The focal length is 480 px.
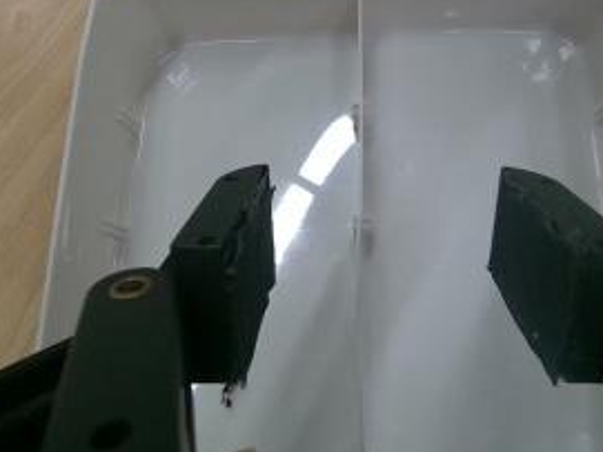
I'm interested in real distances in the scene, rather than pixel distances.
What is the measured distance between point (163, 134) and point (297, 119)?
4.8cm

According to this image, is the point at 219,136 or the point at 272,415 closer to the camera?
the point at 272,415

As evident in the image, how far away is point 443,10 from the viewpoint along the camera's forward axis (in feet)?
0.543

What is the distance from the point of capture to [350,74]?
17.3cm

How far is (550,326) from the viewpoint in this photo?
0.080m

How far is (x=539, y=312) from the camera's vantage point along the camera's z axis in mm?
84

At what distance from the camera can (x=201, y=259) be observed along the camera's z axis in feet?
0.260

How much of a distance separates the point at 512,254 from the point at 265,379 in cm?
9.0

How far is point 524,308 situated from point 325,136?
0.323 ft

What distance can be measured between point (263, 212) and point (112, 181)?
86mm

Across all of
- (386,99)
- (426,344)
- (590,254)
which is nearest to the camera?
(590,254)

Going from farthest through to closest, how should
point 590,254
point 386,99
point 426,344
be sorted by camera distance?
point 386,99 > point 426,344 > point 590,254

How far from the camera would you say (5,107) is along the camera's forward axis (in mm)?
188

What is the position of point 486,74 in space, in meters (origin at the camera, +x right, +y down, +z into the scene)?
(0.066, -0.054, 0.166)

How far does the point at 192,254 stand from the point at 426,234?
0.316 ft

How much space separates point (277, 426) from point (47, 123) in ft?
0.440

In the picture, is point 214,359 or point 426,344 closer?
point 214,359

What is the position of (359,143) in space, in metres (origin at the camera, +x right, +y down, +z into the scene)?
(0.019, -0.027, 0.158)

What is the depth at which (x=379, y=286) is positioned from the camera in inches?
6.09

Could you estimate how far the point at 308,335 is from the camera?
15.4 centimetres

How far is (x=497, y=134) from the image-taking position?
6.31 inches

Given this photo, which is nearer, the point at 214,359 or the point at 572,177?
the point at 214,359

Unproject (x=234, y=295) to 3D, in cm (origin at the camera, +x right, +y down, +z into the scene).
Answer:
(-1.1, 1.1, 8.2)
